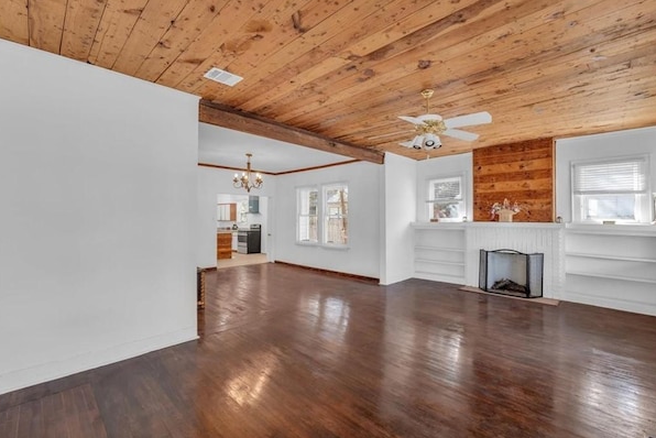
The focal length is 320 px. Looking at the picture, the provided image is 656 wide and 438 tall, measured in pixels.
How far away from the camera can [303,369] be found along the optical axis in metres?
2.89

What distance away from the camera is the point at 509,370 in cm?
285

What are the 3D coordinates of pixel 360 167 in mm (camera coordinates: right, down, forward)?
(721, -1132, 7076)

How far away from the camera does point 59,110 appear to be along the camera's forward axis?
274cm

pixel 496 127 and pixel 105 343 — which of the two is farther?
pixel 496 127

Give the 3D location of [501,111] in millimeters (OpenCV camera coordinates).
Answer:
(2149, -1330, 3925)

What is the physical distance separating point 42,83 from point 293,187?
20.4ft

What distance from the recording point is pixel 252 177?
8.62 meters

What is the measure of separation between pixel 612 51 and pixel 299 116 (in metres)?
3.12

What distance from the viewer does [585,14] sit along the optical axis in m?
2.02

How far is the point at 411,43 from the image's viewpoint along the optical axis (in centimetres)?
241

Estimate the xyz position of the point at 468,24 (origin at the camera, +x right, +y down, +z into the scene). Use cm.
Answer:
(96, -133, 217)

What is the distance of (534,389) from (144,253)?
11.9 ft

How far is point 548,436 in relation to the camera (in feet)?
6.50

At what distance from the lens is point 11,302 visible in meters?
2.52

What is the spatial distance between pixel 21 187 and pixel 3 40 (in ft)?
3.64

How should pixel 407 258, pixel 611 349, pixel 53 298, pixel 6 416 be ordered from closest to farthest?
pixel 6 416, pixel 53 298, pixel 611 349, pixel 407 258

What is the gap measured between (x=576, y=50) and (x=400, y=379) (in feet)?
9.80

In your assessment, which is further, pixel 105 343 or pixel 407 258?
pixel 407 258

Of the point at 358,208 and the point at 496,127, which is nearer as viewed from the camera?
the point at 496,127

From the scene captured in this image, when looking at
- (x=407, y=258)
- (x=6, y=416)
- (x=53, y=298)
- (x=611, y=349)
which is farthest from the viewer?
(x=407, y=258)

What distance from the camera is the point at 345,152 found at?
18.4 feet

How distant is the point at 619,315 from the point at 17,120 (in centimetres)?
709
